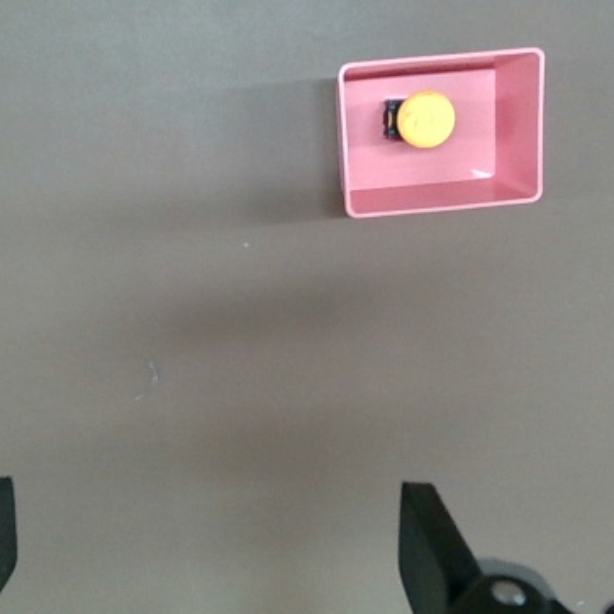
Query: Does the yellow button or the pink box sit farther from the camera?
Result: The pink box.
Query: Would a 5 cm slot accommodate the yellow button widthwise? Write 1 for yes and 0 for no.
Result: 1
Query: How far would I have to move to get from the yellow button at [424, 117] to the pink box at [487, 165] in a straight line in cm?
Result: 12.0 cm.
